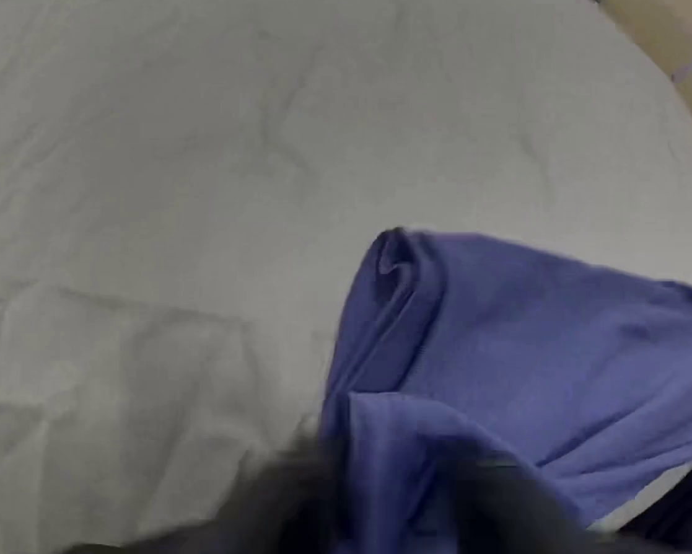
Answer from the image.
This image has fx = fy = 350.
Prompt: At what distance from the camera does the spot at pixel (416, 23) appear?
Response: The depth is 20.8 cm.

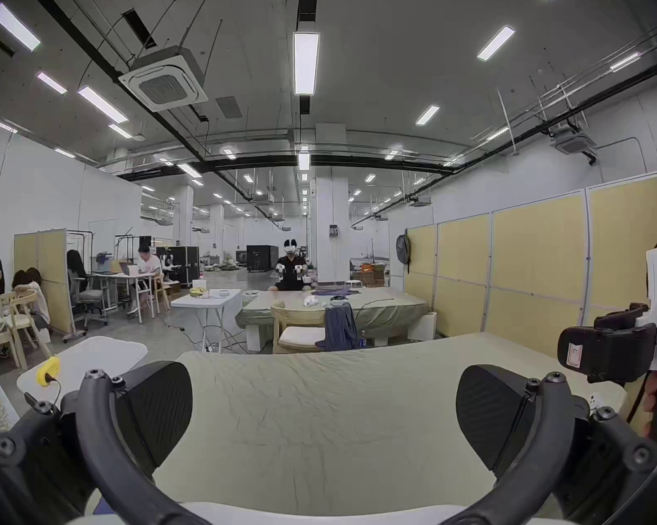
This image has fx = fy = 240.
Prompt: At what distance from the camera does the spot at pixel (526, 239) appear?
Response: The depth is 135.7 cm.

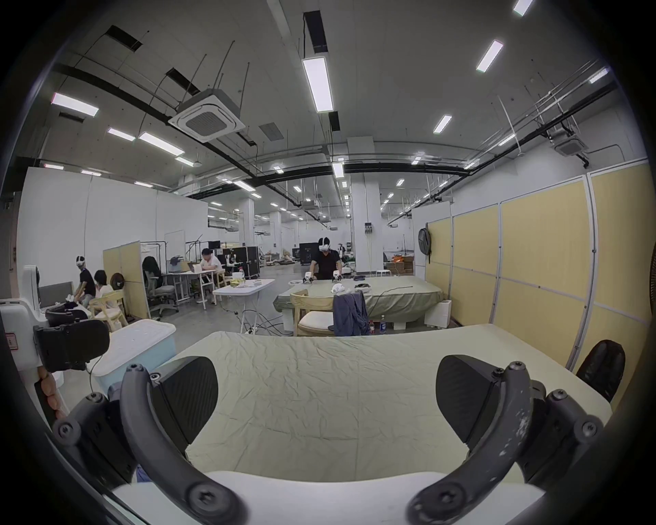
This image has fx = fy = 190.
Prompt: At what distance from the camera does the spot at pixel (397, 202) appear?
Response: The depth is 836.7 cm.

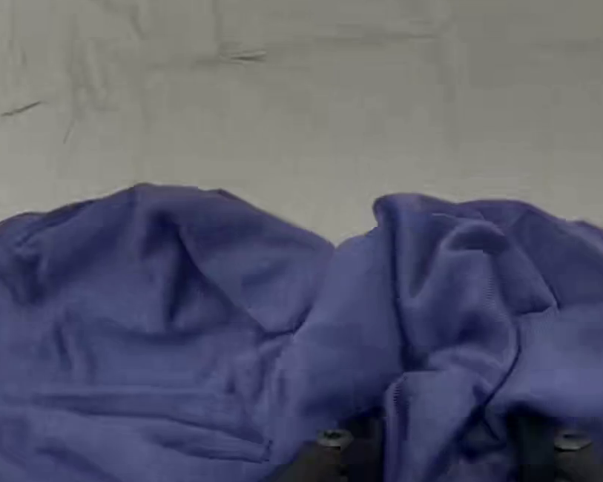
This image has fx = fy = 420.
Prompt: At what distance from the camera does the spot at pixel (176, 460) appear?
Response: The depth is 11.6 cm.

